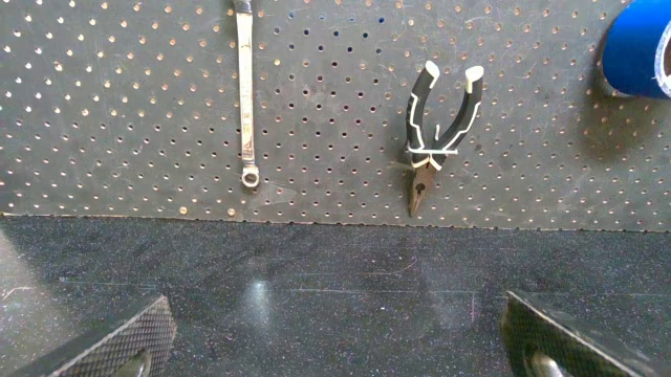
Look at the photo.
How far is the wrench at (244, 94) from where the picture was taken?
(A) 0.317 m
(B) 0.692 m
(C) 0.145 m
A
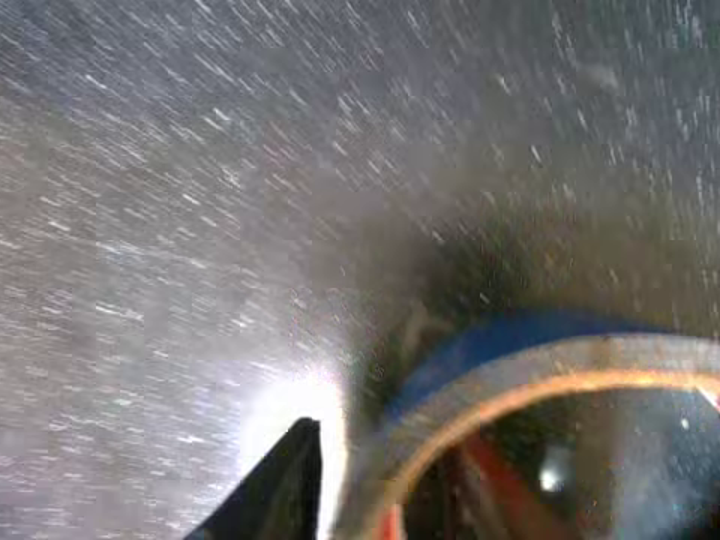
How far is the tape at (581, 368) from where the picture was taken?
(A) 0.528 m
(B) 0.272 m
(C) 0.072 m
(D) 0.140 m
C
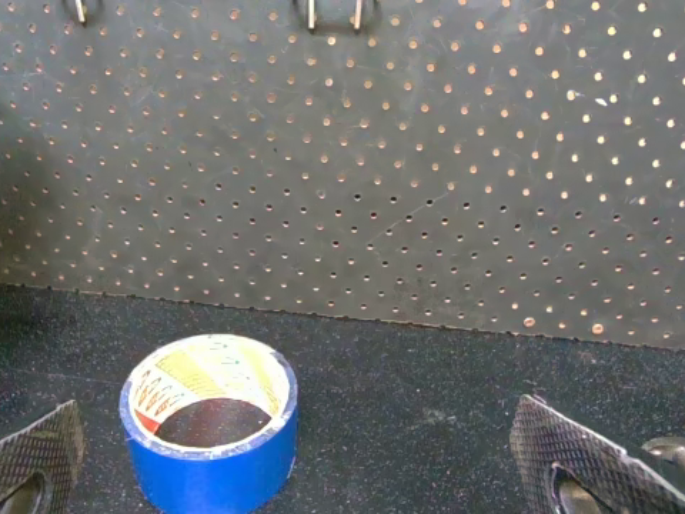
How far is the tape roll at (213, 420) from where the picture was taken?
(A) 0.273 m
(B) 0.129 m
A
